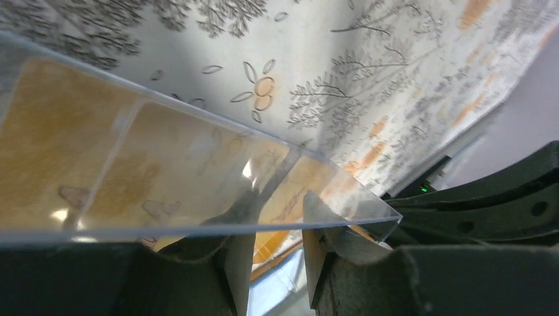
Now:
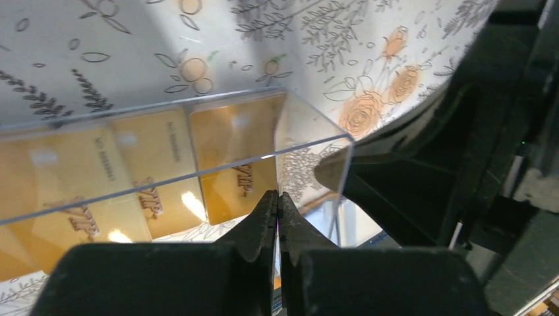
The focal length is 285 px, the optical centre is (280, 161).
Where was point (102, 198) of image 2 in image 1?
hidden
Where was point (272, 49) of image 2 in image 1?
[305, 135]
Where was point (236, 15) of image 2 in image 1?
[291, 110]
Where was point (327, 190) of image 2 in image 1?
[299, 240]
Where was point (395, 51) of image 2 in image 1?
[376, 132]
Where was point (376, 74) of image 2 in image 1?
[360, 149]
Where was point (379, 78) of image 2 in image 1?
[361, 151]
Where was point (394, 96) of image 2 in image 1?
[365, 163]
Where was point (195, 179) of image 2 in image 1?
hidden
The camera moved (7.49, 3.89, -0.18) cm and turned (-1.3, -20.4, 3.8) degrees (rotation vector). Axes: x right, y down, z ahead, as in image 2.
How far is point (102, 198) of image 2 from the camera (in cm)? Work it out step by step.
In image 1: hidden, so can't triangulate
Depth by eye ≈ 14.4 cm
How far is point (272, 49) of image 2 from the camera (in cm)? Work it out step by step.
In image 1: (305, 135)
Lens distortion: small
Corrected for the turn = (305, 135) rotated by (1.3, 20.4, -3.8) degrees = (413, 120)
Disparity in x = 413 − 272 = 141 px
Pixels from centre = 413 − 280 = 133 px
Depth = (focal length × move right − pixels from centre × move ahead) ÷ disparity = (285 × 7.49 − 133 × (-0.18)) ÷ 141 = (2134.65 − (-23.94)) ÷ 141 = 2158.59 ÷ 141 = 15.3 cm
